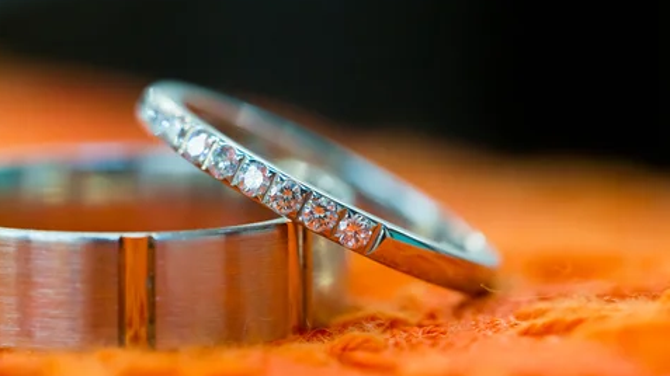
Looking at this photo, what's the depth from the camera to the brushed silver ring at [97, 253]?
7.2 cm
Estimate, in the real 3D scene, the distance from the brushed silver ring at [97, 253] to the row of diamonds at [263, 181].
0.8 cm
